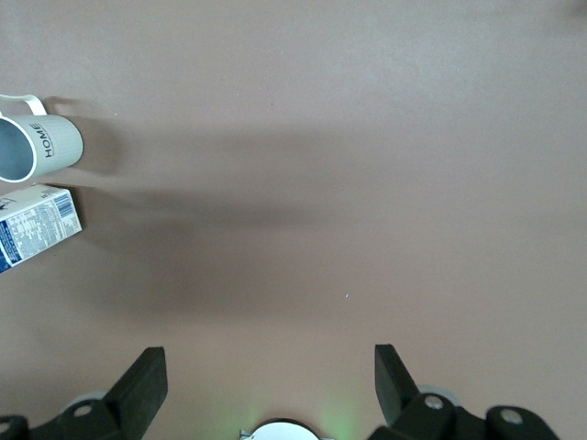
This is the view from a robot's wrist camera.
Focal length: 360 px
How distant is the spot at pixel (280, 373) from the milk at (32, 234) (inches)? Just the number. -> 17.5
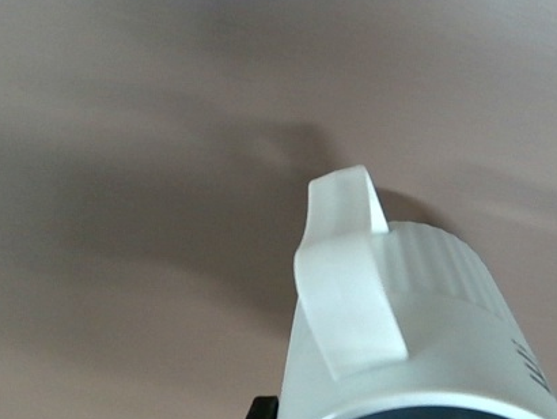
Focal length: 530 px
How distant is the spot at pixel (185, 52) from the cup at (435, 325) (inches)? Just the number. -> 5.8
